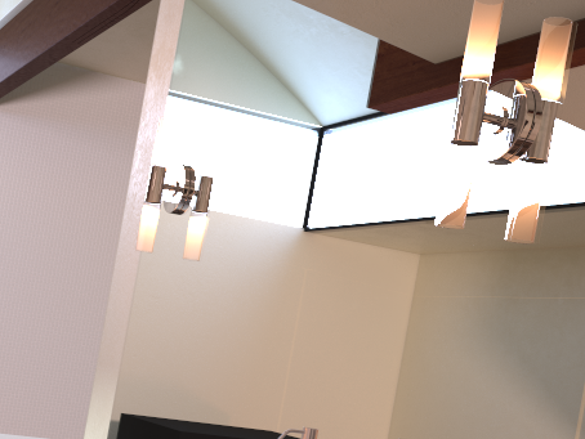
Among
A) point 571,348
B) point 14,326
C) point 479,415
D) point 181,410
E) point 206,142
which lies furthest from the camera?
point 14,326

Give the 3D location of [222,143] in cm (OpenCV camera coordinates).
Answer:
(-16, -17, 264)

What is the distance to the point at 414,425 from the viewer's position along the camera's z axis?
1737 millimetres

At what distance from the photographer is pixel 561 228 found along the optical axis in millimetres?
1556

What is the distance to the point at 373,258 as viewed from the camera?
76.9 inches

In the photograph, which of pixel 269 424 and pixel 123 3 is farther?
pixel 123 3

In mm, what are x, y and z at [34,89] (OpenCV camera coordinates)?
(-1336, -672, 5931)

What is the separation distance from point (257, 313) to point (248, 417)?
0.21 m

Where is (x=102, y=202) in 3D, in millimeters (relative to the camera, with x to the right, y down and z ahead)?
(-1008, -91, 6053)

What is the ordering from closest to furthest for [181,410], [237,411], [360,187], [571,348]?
[571,348] → [360,187] → [237,411] → [181,410]

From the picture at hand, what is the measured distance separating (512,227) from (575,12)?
0.30 meters

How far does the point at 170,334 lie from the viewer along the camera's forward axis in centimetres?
267

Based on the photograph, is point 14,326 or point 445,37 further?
point 14,326

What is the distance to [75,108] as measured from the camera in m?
6.03

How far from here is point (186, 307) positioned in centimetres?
262

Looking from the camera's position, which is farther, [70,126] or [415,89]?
[70,126]

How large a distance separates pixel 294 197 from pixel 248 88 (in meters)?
0.42

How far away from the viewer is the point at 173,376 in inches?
102

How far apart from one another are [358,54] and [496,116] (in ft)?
1.69

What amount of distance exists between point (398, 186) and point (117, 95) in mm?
4394

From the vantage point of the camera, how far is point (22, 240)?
5835mm

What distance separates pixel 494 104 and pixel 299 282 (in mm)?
585

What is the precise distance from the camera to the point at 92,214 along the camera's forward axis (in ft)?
19.8
